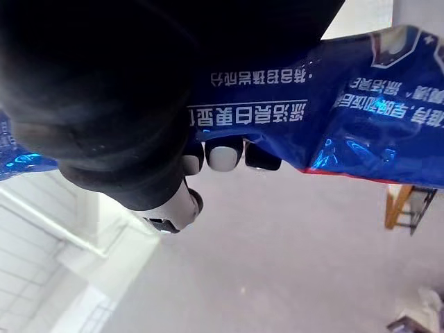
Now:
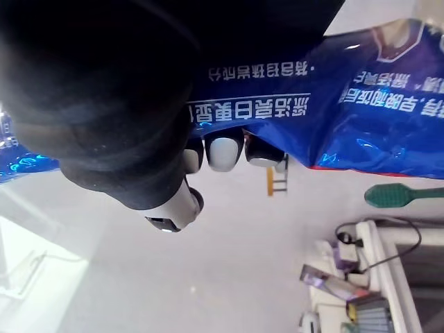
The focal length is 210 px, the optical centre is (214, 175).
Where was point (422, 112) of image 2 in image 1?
moved
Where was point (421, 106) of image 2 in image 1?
moved
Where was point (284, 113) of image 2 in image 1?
moved
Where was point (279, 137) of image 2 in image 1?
moved
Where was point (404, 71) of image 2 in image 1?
moved
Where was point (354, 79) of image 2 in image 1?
moved
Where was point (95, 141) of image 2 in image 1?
on the gripper
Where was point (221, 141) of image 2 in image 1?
moved
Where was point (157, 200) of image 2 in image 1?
on the gripper
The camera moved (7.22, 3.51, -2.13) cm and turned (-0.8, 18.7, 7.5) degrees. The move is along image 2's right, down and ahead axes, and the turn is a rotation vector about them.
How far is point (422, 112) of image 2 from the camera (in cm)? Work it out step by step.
Same point in image 1: it moved, so can't triangulate
Depth by eye ≈ 8.8 cm
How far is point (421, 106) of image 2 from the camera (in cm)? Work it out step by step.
Same point in image 1: it moved, so can't triangulate
Depth by eye ≈ 8.8 cm
